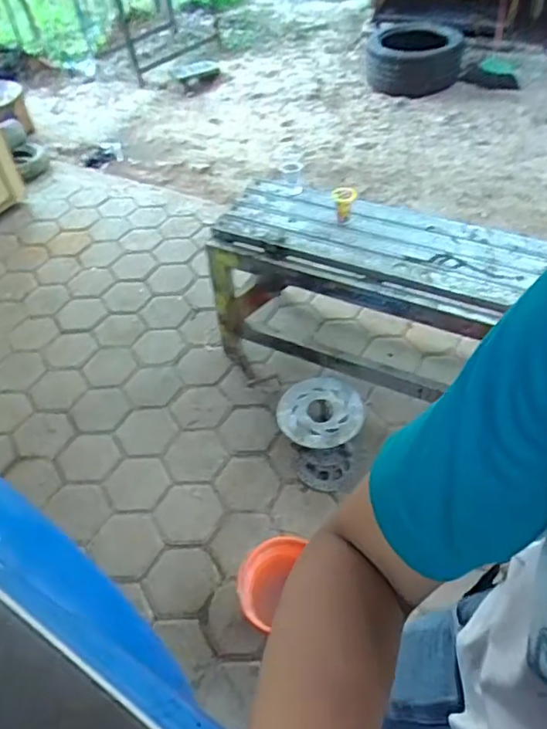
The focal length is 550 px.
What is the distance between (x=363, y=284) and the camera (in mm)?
1523

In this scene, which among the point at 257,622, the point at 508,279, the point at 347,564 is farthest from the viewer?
the point at 508,279

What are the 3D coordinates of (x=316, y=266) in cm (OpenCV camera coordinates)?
(12.3, -28.1, 159.2)

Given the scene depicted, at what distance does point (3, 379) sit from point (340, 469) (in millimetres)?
1318

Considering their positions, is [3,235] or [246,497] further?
[3,235]

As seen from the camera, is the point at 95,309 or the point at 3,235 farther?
the point at 3,235

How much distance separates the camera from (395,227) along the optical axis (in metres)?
1.561

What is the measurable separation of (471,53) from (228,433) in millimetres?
2007

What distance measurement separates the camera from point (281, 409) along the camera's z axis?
5.274 feet

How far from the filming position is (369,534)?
0.355 m

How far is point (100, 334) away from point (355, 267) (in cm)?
113.3

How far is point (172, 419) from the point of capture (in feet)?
6.353

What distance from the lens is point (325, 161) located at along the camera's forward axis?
8.609 ft

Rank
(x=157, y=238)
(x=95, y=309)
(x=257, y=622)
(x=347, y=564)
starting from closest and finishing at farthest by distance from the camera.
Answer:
(x=347, y=564) < (x=257, y=622) < (x=95, y=309) < (x=157, y=238)

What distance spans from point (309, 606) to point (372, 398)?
1.564m

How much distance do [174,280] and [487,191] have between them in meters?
1.358

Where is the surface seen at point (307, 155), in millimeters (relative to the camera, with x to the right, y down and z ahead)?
(164, -1021, 2706)

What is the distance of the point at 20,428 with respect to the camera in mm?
1863

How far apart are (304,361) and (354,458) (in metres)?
0.416

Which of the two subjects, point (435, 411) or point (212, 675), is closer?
point (435, 411)

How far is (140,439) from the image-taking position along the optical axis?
1904 mm

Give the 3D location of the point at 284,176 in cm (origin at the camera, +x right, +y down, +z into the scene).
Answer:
(3.6, -60.3, 177.4)

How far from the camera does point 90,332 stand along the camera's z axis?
221.4cm
